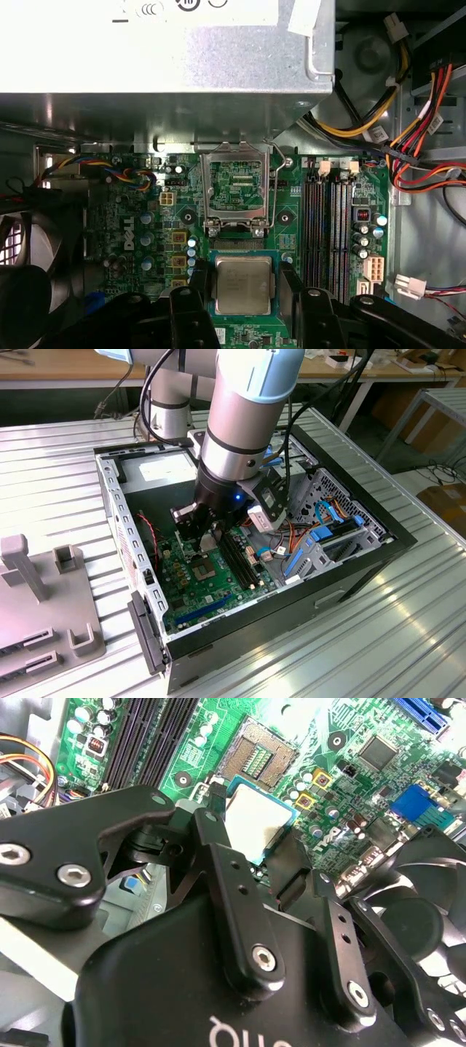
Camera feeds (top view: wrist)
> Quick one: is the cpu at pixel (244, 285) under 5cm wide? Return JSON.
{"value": true}
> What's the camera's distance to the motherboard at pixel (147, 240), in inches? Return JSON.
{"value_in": 9}
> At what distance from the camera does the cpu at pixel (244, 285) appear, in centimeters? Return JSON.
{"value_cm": 15}
